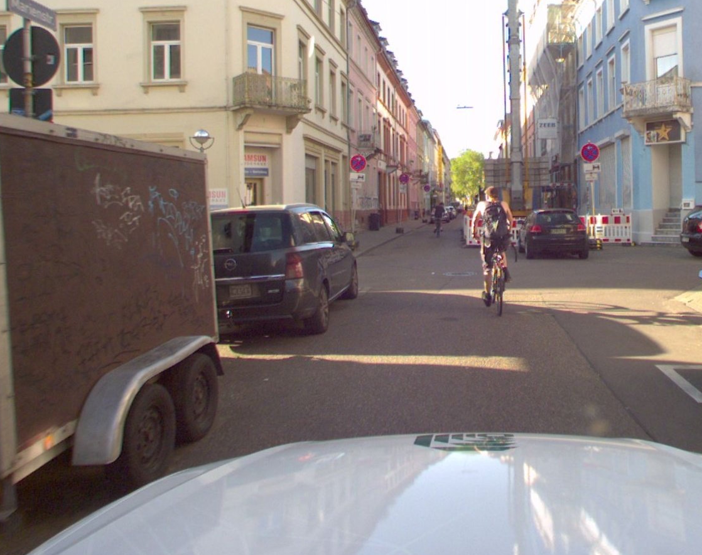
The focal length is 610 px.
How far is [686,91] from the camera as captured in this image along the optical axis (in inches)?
678

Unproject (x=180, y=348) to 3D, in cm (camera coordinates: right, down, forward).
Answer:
(-105, 43, 429)

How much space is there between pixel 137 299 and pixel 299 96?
1893 centimetres

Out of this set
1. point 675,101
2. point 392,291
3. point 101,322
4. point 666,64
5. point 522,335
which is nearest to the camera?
point 101,322

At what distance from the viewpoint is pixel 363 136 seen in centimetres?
3349

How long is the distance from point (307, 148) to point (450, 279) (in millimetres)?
12365

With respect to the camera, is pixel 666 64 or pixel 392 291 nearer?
pixel 392 291

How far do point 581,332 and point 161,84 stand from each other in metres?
17.4

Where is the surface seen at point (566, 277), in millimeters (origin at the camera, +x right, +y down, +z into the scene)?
(4302, 28, 11619)

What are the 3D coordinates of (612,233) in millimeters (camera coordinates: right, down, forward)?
(10630, -1695, 23224)

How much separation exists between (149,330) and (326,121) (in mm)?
23014

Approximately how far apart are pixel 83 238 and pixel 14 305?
63cm

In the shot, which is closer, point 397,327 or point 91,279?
point 91,279

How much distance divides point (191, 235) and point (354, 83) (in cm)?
2839

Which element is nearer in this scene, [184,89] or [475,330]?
[475,330]

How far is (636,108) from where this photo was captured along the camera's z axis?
1811 cm

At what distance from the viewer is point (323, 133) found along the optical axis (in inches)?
999

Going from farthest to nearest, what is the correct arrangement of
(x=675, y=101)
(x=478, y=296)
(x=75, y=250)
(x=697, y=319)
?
1. (x=675, y=101)
2. (x=478, y=296)
3. (x=697, y=319)
4. (x=75, y=250)

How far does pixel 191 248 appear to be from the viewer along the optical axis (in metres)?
4.92

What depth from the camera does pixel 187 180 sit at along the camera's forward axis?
16.2 feet

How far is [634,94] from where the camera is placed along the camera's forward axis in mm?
17936

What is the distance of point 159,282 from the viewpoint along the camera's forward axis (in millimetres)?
4424

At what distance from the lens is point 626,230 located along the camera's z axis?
21047 millimetres
